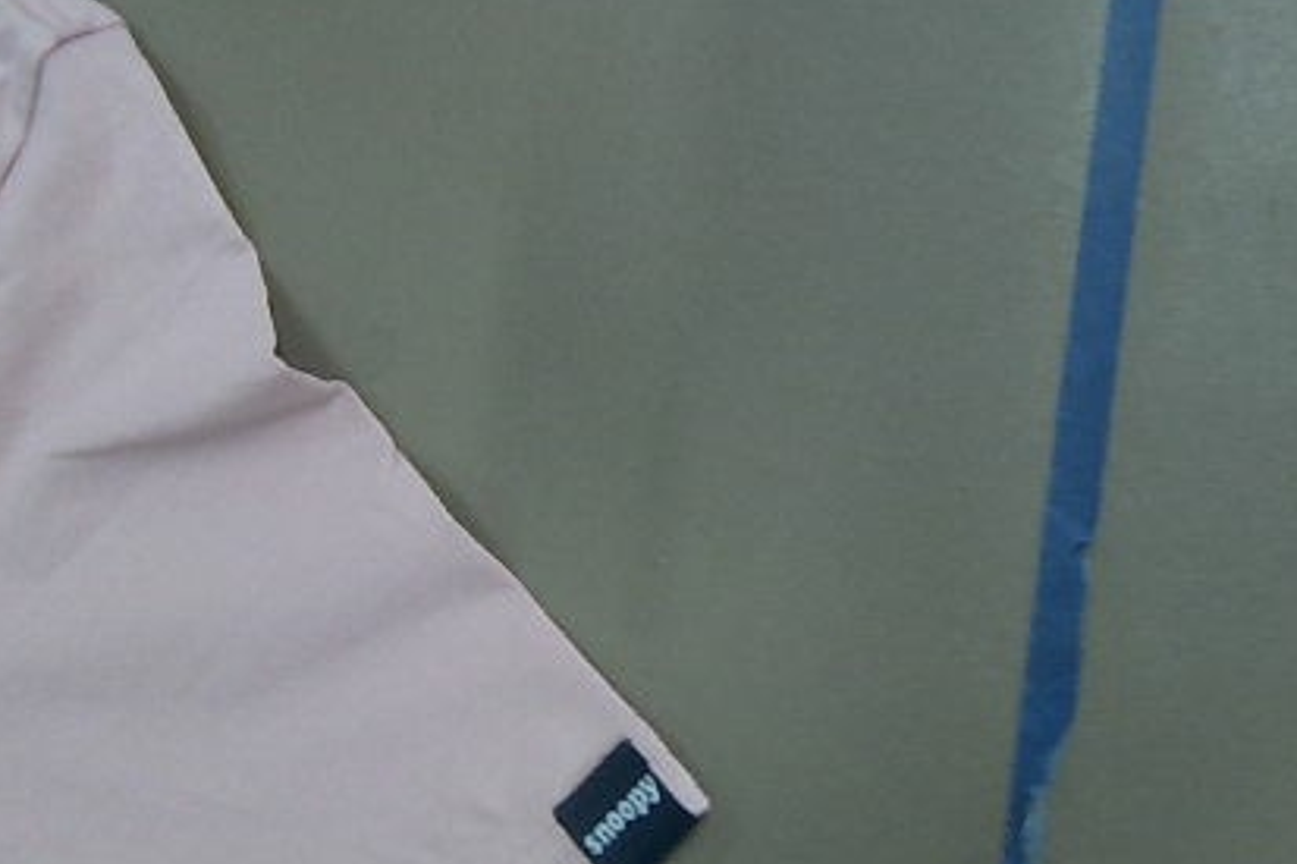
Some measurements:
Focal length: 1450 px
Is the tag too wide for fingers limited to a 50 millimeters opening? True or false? false
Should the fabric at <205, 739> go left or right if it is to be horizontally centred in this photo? right
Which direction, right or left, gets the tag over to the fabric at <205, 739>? left
